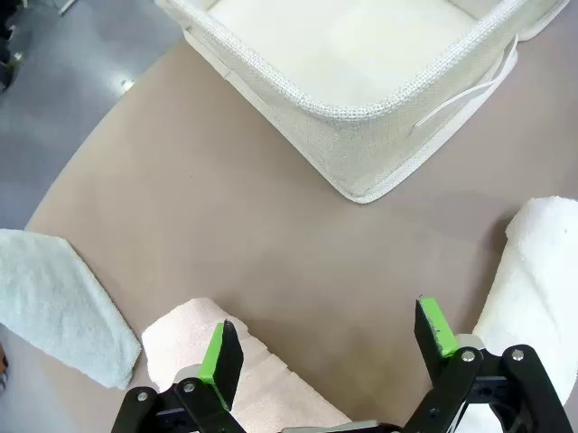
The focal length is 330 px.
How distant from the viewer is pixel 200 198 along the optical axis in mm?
253

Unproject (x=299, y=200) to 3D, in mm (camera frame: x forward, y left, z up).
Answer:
(247, -13, 17)

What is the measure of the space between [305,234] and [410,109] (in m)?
0.131

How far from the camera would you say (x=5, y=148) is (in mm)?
1342

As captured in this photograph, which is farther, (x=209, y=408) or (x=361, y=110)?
(x=361, y=110)

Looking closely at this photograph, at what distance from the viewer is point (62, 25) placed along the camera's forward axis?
1.415 meters

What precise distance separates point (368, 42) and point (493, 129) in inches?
5.37

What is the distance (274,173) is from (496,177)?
190 millimetres

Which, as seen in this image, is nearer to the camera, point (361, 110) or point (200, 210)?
point (361, 110)

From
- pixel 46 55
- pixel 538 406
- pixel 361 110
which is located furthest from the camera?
pixel 46 55

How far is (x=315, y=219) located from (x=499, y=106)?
0.677 ft

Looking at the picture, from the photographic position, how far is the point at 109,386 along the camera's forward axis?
0.778 ft

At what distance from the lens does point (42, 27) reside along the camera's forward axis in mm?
1443

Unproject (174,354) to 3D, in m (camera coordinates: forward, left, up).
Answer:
(0.193, 0.069, -0.084)

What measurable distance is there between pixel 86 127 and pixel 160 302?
141.4 centimetres

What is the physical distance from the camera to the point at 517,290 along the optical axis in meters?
0.166

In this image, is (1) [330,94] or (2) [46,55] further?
(2) [46,55]

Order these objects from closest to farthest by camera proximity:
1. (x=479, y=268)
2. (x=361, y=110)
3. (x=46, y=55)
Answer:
(x=361, y=110), (x=479, y=268), (x=46, y=55)

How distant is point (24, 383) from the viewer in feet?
0.809

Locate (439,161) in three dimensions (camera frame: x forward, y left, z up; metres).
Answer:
(0.243, -0.128, 0.050)

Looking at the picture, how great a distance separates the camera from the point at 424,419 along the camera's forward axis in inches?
2.73

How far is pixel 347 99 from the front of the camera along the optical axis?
24.8 cm

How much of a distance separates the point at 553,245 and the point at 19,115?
2.135 meters
